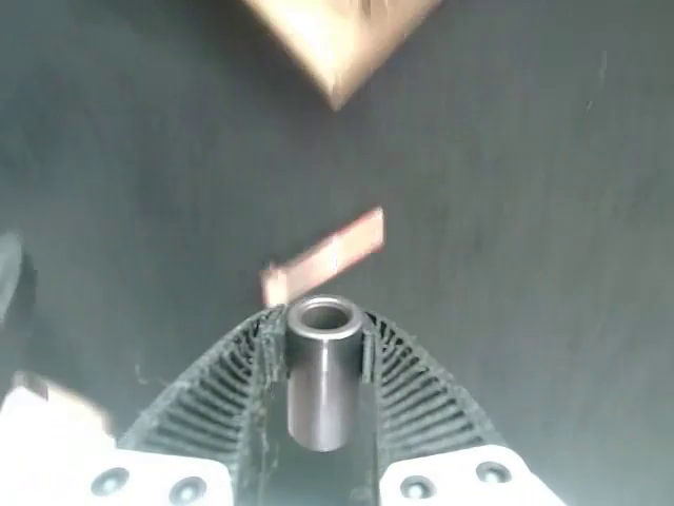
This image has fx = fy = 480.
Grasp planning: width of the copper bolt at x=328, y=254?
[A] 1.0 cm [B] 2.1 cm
B

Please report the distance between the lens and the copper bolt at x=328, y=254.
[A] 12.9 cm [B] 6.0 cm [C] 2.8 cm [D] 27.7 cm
D

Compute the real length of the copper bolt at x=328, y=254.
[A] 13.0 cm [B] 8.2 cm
B

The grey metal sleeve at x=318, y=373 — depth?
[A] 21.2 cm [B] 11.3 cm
B

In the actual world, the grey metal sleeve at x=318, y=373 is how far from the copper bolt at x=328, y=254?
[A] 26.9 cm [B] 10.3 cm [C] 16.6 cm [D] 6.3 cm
C

